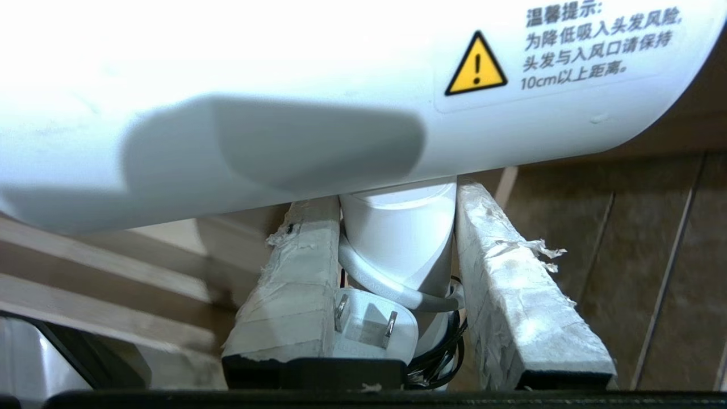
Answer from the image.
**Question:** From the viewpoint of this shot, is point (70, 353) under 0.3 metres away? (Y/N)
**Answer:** N

